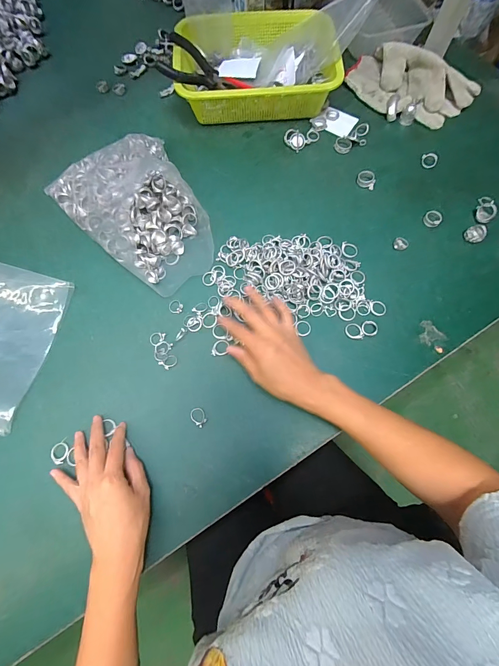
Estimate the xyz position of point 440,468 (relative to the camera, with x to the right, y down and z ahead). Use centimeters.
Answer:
(19.4, 13.7, 32.1)

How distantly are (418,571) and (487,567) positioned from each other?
0.068 meters

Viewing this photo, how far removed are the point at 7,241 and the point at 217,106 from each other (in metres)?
0.406

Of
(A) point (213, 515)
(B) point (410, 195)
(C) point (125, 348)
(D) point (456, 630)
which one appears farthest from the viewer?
(B) point (410, 195)

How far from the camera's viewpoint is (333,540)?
25.4cm

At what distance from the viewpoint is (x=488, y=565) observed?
22.6 centimetres

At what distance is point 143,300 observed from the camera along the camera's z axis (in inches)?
17.82

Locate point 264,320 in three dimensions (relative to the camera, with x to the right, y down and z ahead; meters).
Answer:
(0.018, -0.015, 0.378)

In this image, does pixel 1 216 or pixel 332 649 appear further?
pixel 1 216

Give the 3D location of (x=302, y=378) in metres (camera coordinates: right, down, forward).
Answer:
(0.059, 0.050, 0.349)

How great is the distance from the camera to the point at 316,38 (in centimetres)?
55.8

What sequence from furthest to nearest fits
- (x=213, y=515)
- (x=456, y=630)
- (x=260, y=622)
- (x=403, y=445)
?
(x=213, y=515) → (x=403, y=445) → (x=260, y=622) → (x=456, y=630)

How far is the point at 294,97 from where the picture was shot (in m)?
0.525

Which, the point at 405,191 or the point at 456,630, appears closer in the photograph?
the point at 456,630

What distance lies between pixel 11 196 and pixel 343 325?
574 mm

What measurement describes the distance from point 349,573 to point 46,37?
3.209ft

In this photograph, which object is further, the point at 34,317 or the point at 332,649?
the point at 34,317

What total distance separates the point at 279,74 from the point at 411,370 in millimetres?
524

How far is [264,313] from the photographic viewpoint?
15.15 inches

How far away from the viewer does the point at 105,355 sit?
0.434 metres

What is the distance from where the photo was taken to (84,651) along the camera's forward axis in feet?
0.964

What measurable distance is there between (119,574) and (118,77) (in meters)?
0.789

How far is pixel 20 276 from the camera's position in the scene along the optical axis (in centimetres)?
43.1
